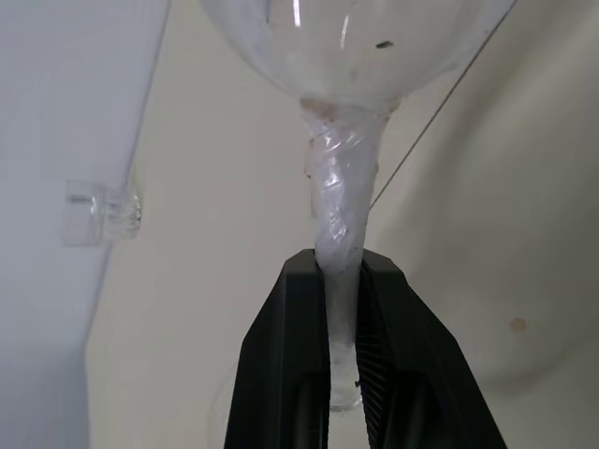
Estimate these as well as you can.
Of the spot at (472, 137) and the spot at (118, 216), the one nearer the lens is the spot at (472, 137).
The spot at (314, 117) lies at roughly 6.8 cm from the camera.
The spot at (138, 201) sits 45.7 cm from the camera.
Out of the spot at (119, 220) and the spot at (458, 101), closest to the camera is the spot at (458, 101).
